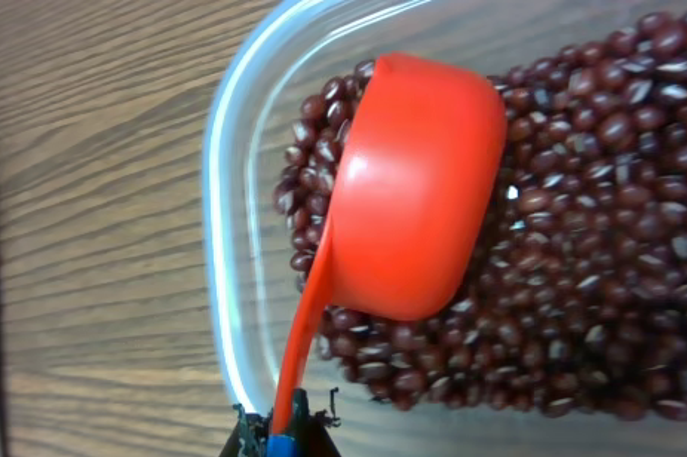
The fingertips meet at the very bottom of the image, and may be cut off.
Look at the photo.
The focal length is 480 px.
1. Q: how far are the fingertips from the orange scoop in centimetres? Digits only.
6.7
